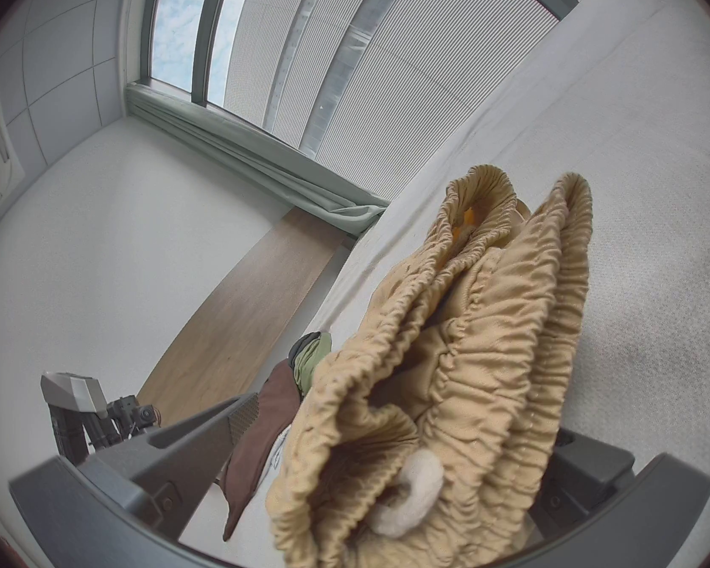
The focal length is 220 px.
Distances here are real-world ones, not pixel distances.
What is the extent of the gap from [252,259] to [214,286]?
0.24 m

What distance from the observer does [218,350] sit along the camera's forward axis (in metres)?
0.84

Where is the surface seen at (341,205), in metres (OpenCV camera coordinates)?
(-0.078, -0.435, 1.192)

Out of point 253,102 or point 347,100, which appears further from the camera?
point 253,102

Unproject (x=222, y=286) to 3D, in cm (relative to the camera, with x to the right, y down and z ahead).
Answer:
(-63.9, 1.3, 96.6)

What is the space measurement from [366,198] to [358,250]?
1.094 feet

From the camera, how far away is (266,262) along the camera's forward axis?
3.635 feet

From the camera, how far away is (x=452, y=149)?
53.8 centimetres

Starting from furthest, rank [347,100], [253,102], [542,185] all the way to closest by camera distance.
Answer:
[253,102], [347,100], [542,185]

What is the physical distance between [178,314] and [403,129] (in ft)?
4.38

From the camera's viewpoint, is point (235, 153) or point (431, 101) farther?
point (235, 153)

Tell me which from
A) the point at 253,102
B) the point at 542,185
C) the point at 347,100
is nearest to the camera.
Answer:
the point at 542,185

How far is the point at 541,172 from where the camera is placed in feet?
0.47

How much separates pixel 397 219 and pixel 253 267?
78.1 cm

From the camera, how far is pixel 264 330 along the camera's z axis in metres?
0.95

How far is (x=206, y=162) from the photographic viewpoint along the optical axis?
1.25 m

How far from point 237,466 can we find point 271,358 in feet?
1.90

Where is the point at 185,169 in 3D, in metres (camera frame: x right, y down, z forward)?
(-1.160, -0.782, 1.172)

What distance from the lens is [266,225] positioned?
1.23 metres

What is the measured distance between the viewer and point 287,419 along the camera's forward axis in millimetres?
366

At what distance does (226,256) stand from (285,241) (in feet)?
1.09

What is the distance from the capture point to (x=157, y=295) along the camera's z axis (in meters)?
0.84

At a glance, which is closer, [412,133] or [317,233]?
[412,133]
